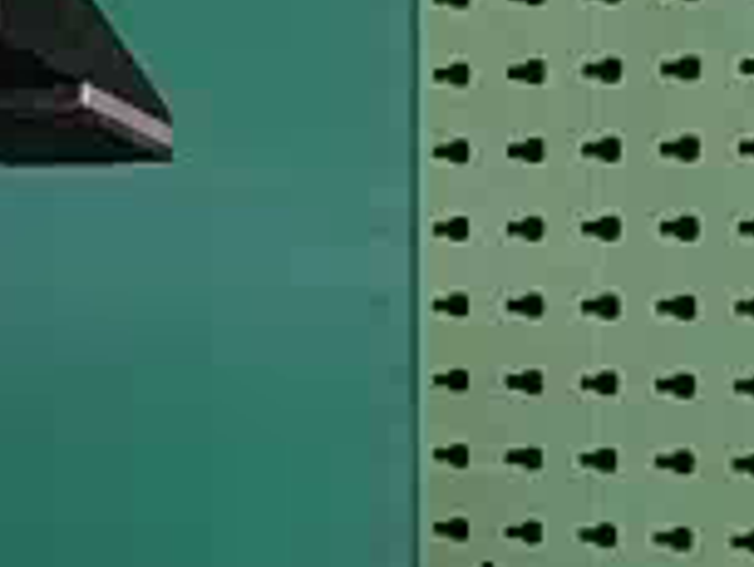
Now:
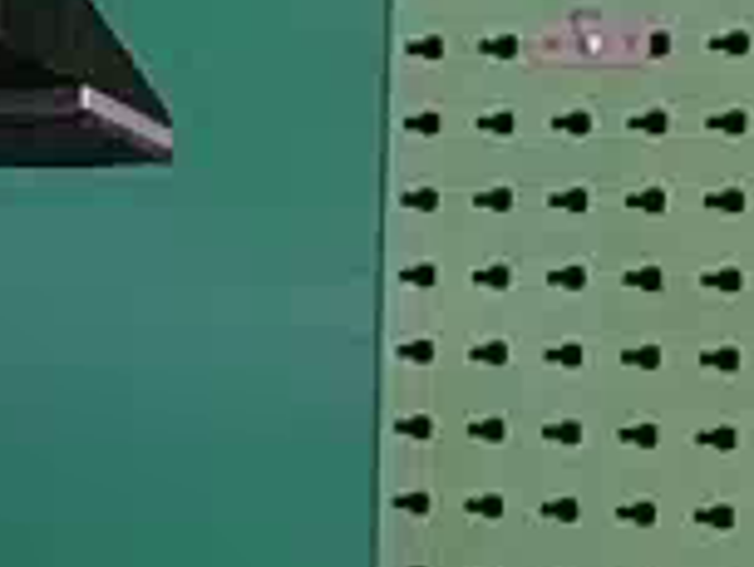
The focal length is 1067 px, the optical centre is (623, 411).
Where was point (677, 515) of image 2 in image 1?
[718, 386]
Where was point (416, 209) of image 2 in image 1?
[449, 85]
